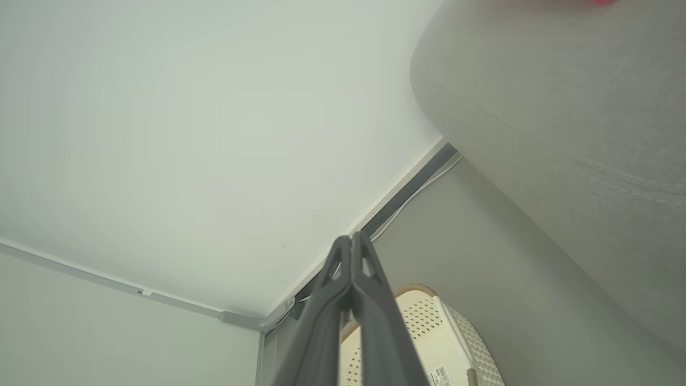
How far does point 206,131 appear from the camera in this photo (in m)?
0.701

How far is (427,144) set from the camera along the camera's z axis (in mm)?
822

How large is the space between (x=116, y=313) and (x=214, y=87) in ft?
2.416

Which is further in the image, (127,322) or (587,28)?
(127,322)

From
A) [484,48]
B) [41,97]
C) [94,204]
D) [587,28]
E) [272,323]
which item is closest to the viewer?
[587,28]

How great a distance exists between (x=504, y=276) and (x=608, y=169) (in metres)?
0.433

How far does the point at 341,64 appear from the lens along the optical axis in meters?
0.670

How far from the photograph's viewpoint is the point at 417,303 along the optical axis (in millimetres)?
522

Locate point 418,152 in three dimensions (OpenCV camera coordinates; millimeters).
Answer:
(220, -119, 832)

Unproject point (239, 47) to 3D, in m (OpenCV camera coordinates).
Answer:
(-0.221, -0.308, 0.618)

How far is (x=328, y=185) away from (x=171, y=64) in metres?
0.465

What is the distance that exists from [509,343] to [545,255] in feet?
0.563

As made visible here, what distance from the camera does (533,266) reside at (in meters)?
0.499

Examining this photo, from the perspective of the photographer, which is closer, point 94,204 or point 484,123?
point 484,123

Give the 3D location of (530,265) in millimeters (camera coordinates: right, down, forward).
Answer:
(351, 136, 505)

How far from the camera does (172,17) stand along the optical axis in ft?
1.873

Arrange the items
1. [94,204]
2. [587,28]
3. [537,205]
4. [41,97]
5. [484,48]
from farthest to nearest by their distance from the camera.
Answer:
[94,204], [41,97], [484,48], [537,205], [587,28]

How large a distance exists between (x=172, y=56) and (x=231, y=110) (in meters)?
0.151

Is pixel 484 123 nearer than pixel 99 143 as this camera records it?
Yes

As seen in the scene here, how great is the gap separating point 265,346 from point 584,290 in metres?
1.051

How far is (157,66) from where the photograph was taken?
61.1 cm

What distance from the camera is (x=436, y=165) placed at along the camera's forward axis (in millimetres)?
857

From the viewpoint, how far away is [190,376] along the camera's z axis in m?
0.813
